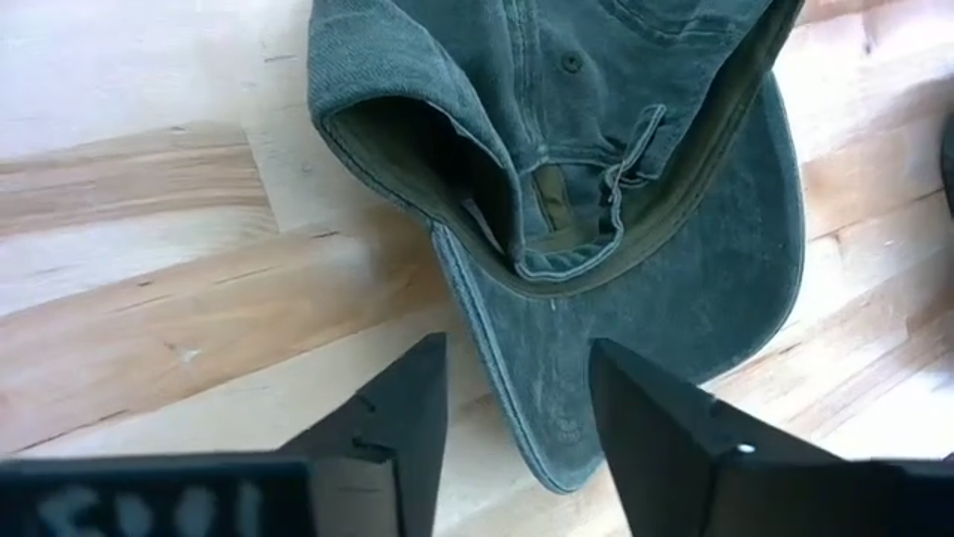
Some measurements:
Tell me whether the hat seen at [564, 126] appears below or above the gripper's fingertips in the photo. above
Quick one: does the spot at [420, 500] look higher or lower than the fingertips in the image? lower
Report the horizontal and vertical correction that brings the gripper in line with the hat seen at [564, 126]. right by 1.0 inches / up by 1.7 inches
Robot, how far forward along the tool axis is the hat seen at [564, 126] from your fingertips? 5.0 inches
